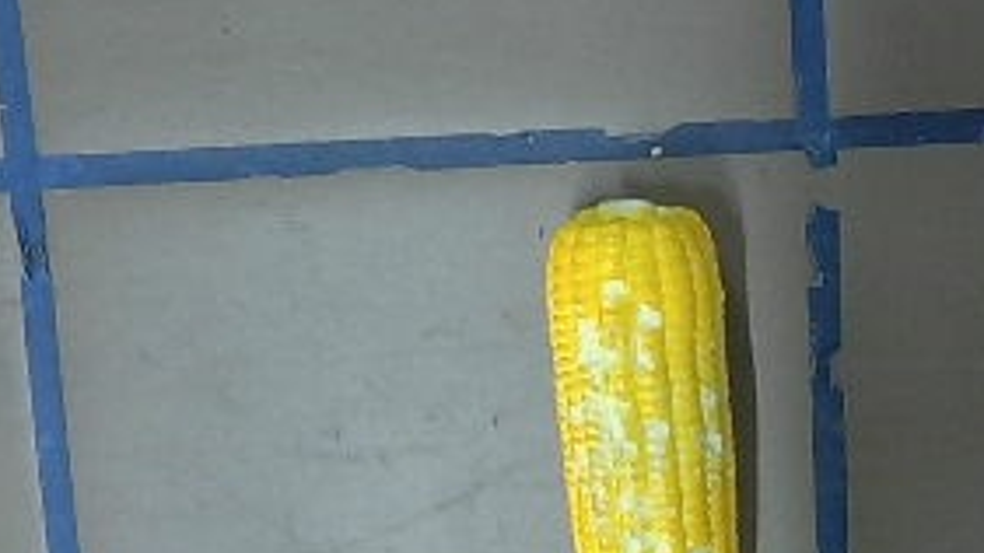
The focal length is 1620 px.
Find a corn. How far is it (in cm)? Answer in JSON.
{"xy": [632, 281], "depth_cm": 44.7}
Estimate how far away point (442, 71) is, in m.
0.478
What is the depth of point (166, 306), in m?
0.492
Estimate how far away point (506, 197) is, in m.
0.485
